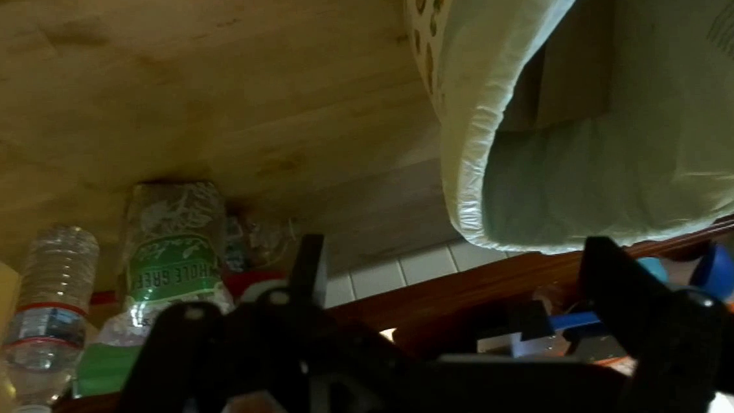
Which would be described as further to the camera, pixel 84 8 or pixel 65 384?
pixel 65 384

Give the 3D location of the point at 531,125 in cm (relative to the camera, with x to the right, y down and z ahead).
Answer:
(12.6, -6.3, 36.6)

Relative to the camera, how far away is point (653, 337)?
9.5cm

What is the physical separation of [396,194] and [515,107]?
244mm

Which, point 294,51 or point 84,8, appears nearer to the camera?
point 84,8

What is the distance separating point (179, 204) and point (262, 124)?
0.11 meters

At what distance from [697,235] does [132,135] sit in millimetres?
603

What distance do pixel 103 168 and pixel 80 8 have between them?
0.545 feet

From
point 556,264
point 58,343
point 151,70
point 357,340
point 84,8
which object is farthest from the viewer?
point 556,264

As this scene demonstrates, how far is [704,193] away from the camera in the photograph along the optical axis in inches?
11.96

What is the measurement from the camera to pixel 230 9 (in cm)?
36.8

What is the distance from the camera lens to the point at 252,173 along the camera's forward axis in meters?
0.51

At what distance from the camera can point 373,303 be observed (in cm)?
53.2

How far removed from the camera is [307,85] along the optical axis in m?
0.44

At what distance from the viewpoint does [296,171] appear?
524mm

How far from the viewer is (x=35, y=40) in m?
0.35

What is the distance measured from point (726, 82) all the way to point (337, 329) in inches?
11.53

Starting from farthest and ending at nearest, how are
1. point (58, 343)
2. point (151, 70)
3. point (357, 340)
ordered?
1. point (58, 343)
2. point (151, 70)
3. point (357, 340)

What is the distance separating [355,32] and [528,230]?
0.727ft

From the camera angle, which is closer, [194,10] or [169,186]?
[194,10]

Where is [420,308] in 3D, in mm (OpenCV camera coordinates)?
(59, 112, 523)

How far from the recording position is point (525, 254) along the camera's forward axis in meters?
0.54

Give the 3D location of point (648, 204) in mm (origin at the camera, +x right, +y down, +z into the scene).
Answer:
(191, -2, 326)
